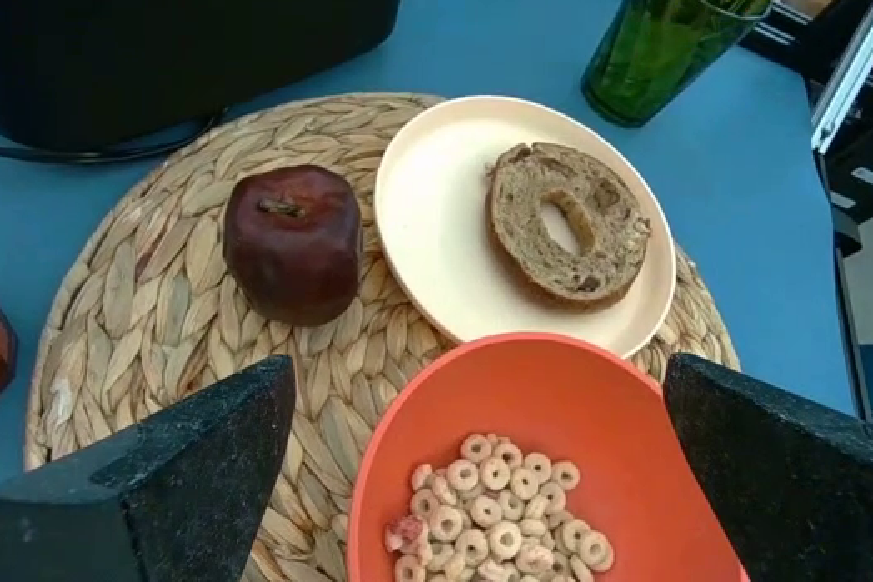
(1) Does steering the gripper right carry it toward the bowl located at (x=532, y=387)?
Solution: yes
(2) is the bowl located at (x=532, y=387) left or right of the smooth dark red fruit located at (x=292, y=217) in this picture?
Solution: right
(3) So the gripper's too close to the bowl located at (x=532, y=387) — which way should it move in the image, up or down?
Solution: up
